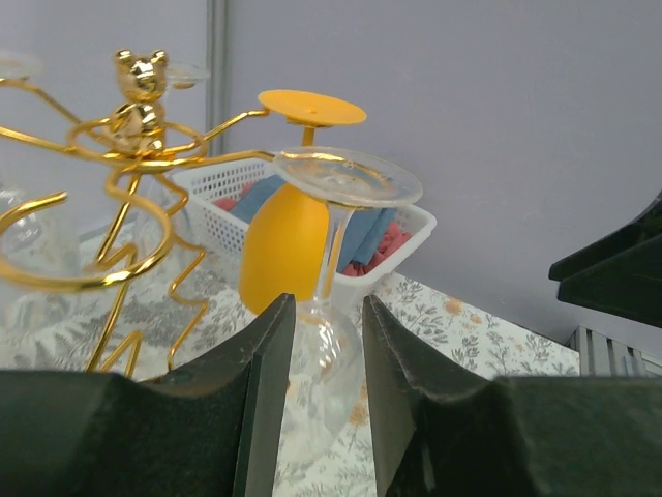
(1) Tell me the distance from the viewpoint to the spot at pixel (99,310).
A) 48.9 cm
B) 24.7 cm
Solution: A)
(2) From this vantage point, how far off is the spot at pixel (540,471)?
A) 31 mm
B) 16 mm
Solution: A)
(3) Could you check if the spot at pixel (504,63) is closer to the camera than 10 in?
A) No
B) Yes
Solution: A)
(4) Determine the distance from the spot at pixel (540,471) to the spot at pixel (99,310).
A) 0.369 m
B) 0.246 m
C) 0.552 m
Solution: C)
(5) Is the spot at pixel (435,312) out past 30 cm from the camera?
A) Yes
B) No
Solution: A)
